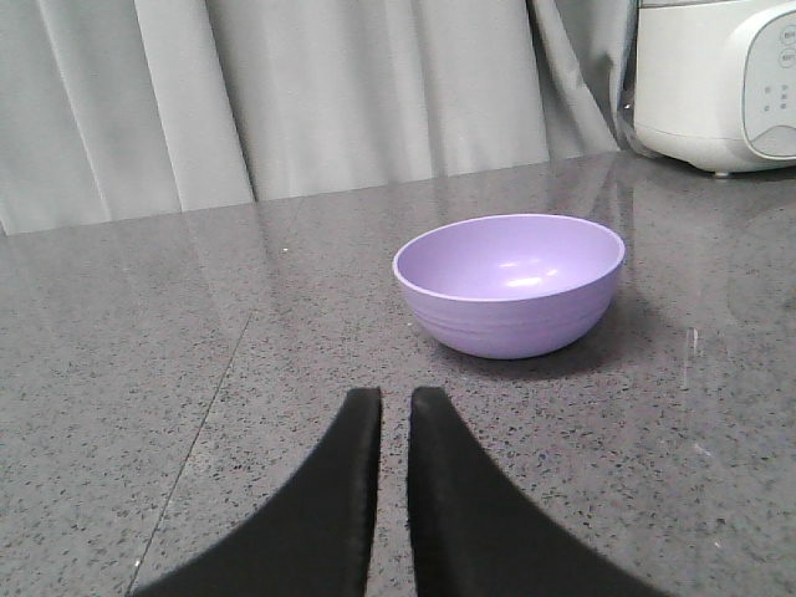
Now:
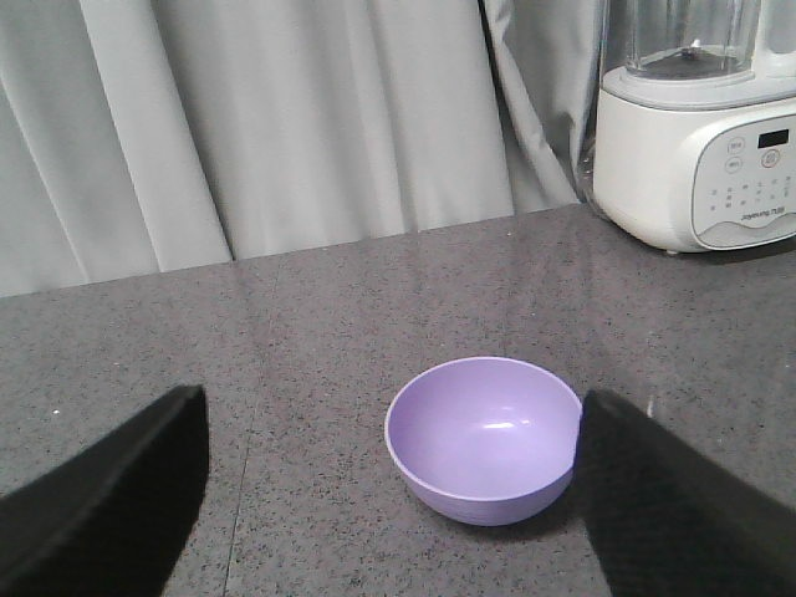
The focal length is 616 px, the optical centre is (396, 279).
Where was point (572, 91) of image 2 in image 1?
[612, 28]
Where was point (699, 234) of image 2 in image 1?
[752, 140]
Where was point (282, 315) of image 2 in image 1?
[300, 234]
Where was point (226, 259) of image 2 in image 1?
[249, 200]
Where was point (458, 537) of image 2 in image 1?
[472, 378]
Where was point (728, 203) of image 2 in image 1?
[783, 103]
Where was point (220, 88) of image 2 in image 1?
[251, 18]
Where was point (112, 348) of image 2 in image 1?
[123, 260]
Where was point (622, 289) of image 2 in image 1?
[666, 202]
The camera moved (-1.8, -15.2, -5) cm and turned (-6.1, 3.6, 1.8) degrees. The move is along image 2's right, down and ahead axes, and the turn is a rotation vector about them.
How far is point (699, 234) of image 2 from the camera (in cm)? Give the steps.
Match in image 1: (752, 140)
Lens distortion: small
Without the rotation = (752, 140) rotated by (6.1, -3.6, -1.8) degrees = (707, 64)
Shift in y = 64 - 234 = -170 px
Pixels from centre = 64 - 279 = -215 px
Depth = (focal length × move down - pixels from centre × move ahead) / shift = (616 × (-15.2) - (-215) × (-5)) / (-170) = (-9363.2 - 1075) / (-170) = -10438.2 / (-170) = 61.4 cm
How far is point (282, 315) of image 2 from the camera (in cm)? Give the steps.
Match in image 1: (300, 234)
Lens distortion: small
Without the rotation = (300, 234) rotated by (6.1, -3.6, -1.8) degrees = (256, 170)
Shift in y = 170 - 315 = -145 px
Pixels from centre = 170 - 279 = -109 px
Depth = (focal length × move down - pixels from centre × move ahead) / shift = (616 × (-15.2) - (-109) × (-5)) / (-145) = (-9363.2 - 545) / (-145) = -9908.2 / (-145) = 68.3 cm
